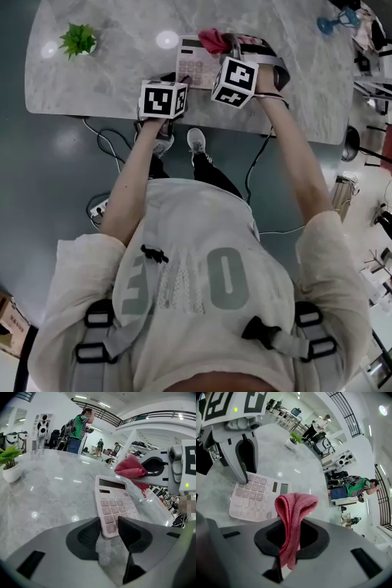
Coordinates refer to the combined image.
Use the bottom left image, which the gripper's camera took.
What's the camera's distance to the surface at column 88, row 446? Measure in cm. Close to 433.8 cm.
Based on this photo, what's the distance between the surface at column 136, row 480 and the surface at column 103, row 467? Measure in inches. That's roughly 12.6 in.
